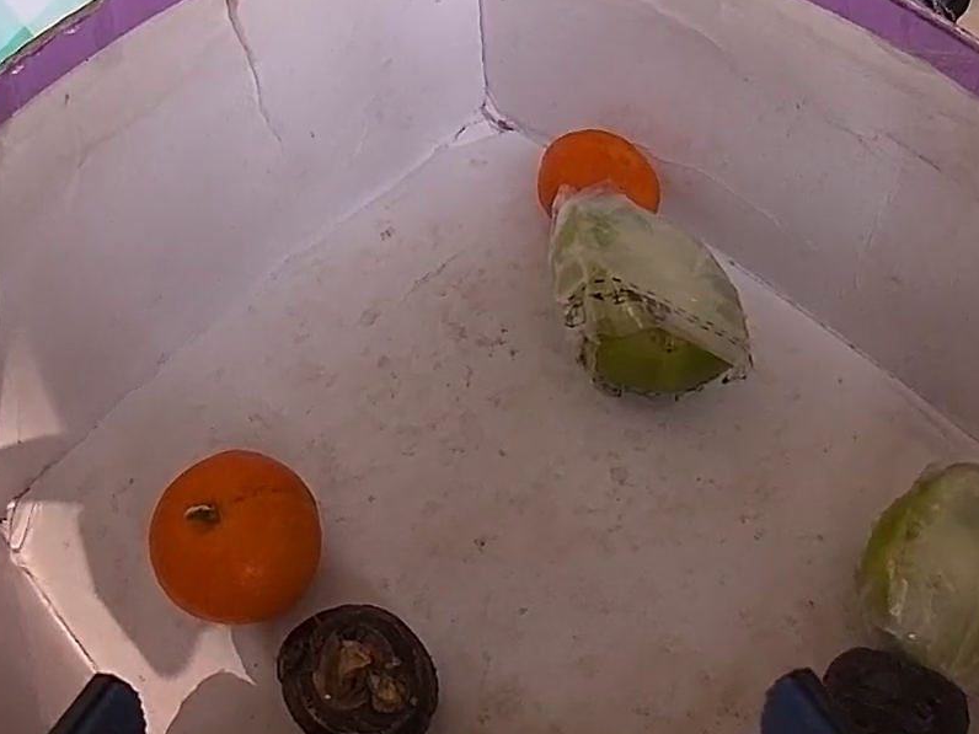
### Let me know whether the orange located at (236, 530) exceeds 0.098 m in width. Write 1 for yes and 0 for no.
0

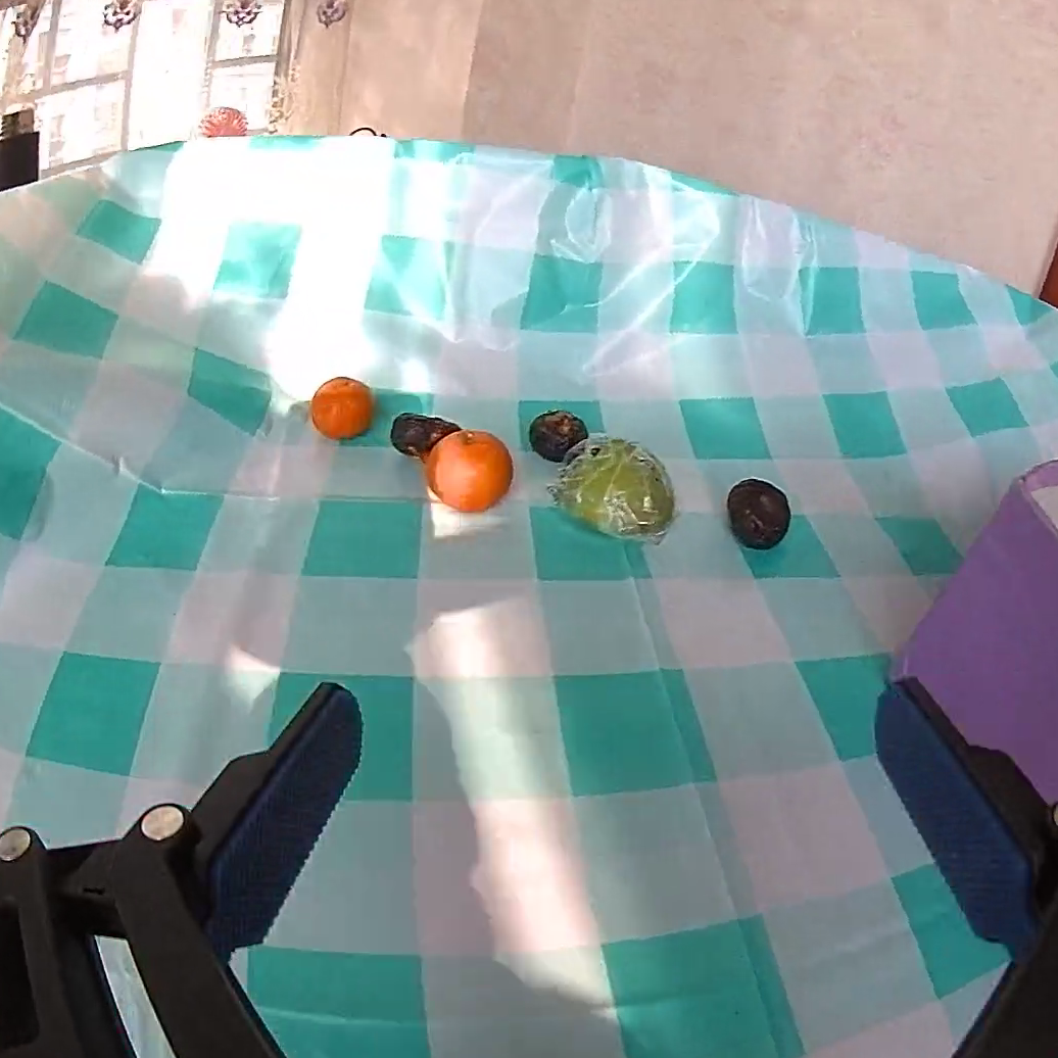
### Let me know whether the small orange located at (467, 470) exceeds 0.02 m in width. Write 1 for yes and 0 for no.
1

